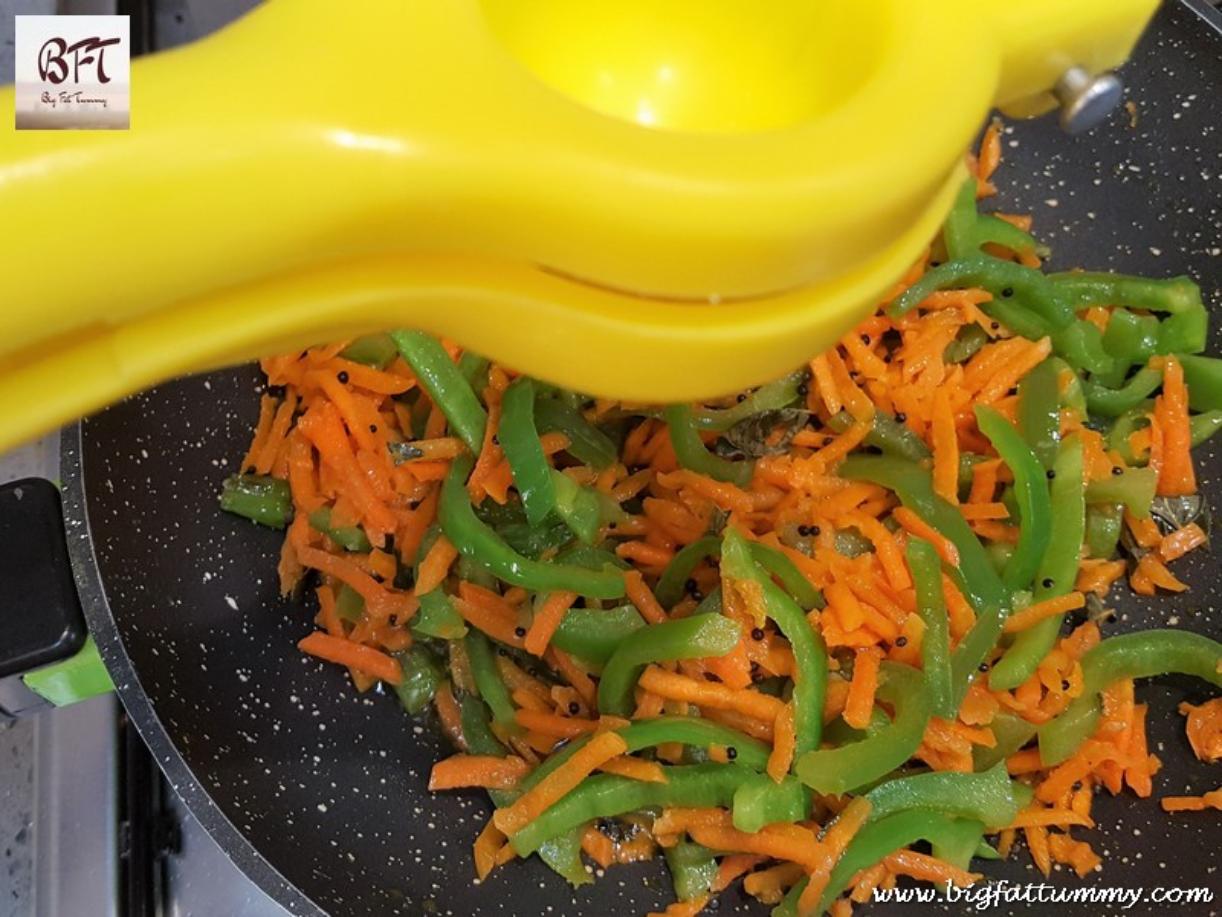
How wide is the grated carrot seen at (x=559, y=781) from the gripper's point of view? roughly 0.5 centimetres
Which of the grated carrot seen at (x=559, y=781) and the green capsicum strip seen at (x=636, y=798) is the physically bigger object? the green capsicum strip
